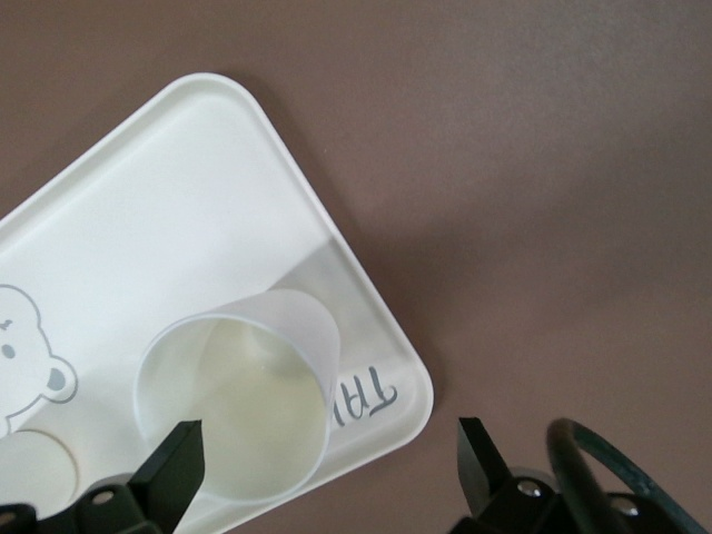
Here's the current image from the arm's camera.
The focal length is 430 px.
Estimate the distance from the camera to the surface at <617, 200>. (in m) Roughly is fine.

0.21

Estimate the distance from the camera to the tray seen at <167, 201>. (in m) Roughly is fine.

0.23

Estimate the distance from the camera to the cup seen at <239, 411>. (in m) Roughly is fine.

0.20

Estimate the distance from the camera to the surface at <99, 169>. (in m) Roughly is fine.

0.23

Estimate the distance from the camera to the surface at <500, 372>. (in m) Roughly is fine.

0.23

